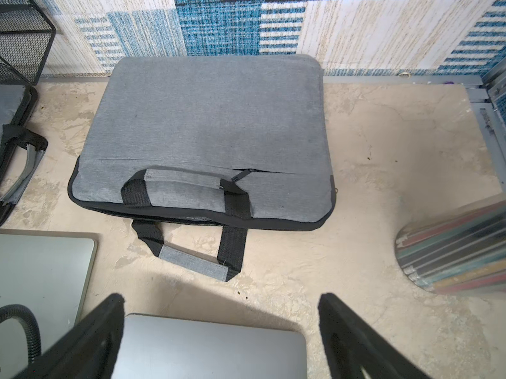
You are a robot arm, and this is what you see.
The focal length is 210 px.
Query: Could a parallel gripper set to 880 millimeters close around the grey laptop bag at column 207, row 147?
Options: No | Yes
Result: Yes
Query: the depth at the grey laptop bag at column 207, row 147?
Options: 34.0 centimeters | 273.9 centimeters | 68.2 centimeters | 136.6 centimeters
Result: 34.0 centimeters
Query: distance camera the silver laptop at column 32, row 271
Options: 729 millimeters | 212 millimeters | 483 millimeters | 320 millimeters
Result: 320 millimeters
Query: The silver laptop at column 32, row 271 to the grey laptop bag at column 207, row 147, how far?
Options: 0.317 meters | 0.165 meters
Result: 0.317 meters
